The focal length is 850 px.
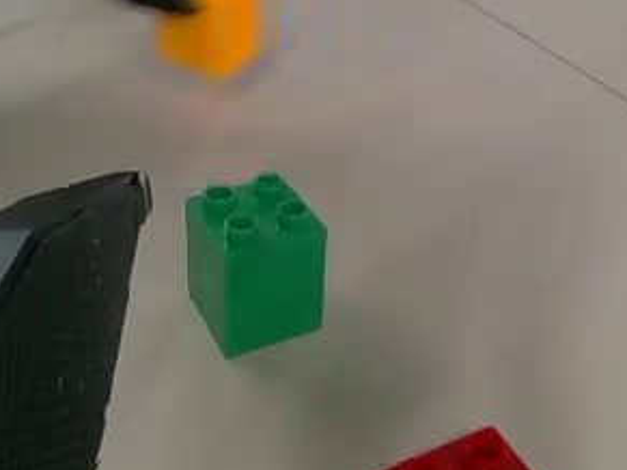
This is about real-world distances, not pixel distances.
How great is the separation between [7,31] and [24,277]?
0.39 m

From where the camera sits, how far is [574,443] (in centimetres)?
23.0

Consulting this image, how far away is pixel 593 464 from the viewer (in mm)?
224

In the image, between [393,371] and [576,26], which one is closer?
[393,371]

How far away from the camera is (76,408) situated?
0.08 m

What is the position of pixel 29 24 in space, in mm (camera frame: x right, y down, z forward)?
(-143, -107, 436)

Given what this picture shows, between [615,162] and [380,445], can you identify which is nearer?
[380,445]

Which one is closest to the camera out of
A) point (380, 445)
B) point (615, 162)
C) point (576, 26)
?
point (380, 445)

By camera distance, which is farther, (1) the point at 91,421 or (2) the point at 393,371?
(2) the point at 393,371

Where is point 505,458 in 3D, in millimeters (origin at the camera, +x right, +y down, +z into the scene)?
(41, 47, 182)

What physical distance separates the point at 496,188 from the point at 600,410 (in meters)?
0.11

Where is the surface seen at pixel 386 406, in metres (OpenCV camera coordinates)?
(0.021, 0.048, 0.244)

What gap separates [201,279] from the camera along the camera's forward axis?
0.27 m

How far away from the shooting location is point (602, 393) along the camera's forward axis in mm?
245

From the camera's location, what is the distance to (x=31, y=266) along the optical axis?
0.245ft

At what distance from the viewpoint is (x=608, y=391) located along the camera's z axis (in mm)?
246

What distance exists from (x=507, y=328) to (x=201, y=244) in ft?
0.32

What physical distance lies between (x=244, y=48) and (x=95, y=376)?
11.61 inches

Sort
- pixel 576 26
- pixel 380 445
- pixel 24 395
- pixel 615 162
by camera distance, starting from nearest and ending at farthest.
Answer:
pixel 24 395 < pixel 380 445 < pixel 615 162 < pixel 576 26

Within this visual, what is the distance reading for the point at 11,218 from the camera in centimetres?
8.3

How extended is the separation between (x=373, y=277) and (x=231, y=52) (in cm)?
13.3

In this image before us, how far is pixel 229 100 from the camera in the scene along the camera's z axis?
38.0 centimetres

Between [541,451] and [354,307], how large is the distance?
77 mm
